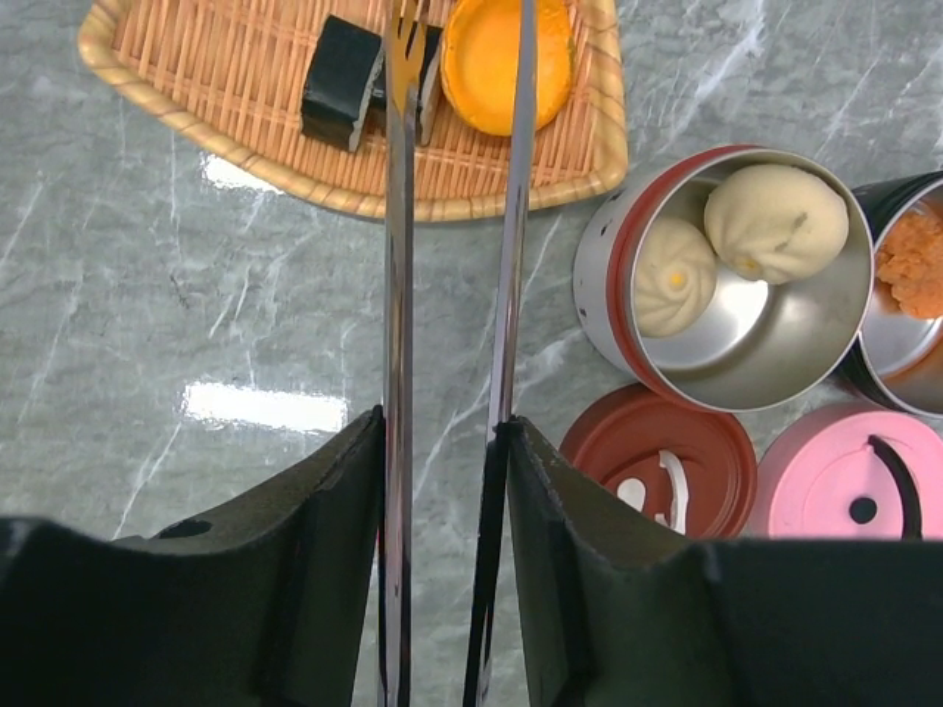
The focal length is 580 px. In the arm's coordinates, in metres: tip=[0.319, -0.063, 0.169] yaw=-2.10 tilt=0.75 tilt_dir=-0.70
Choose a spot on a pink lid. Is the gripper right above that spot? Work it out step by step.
Pink lid: at (856, 470)
Going straight down, the gripper lands at: (415, 347)
Gap right in the picture ≈ 0.255 m
Gap up in the picture ≈ -0.073 m
Picture right, in the arm's axes = (cos(yaw), sin(yaw)) = (cos(-2.10), sin(-2.10)) = (-0.505, -0.863)
Picture up, in the arm's axes = (-sin(yaw), cos(yaw)) = (0.863, -0.505)
Move = gap right × picture right + gap up × picture up = 0.255 × (-0.505, -0.863) + (-0.073) × (0.863, -0.505) = (-0.192, -0.183) m
New position = tip + move = (0.319, -0.063) + (-0.192, -0.183) = (0.127, -0.246) m
Length of the move = √((-0.192)² + (-0.183)²) = 0.265 m
Lined up (within 0.02 m)? 0.265 ≥ 0.02, so no
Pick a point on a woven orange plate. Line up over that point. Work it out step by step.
Woven orange plate: at (217, 67)
Going straight down, the gripper lands at: (415, 347)
Gap right in the picture ≈ -0.086 m
Gap up in the picture ≈ 0.128 m
Picture right, in the arm's axes = (cos(yaw), sin(yaw)) = (cos(-2.10), sin(-2.10)) = (-0.505, -0.863)
Picture up, in the arm's axes = (-sin(yaw), cos(yaw)) = (0.863, -0.505)
Move = gap right × picture right + gap up × picture up = -0.086 × (-0.505, -0.863) + 0.128 × (0.863, -0.505) = (0.154, 0.010) m
New position = tip + move = (0.319, -0.063) + (0.154, 0.010) = (0.473, -0.053) m
Length of the move = √(0.154² + 0.010²) = 0.154 m
Already lined up (within 0.02 m)? 0.154 ≥ 0.02, so no
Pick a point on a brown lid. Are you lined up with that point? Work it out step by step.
Brown lid: at (616, 441)
Going straight down, the gripper lands at: (415, 347)
Gap right in the picture ≈ 0.108 m
Gap up in the picture ≈ -0.050 m
Picture right, in the arm's axes = (cos(yaw), sin(yaw)) = (cos(-2.10), sin(-2.10)) = (-0.505, -0.863)
Picture up, in the arm's axes = (-sin(yaw), cos(yaw)) = (0.863, -0.505)
Move = gap right × picture right + gap up × picture up = 0.108 × (-0.505, -0.863) + (-0.050) × (0.863, -0.505) = (-0.098, -0.068) m
New position = tip + move = (0.319, -0.063) + (-0.098, -0.068) = (0.221, -0.131) m
Length of the move = √((-0.098)² + (-0.068)²) = 0.119 m
Lined up (within 0.02 m)? 0.119 ≥ 0.02, so no
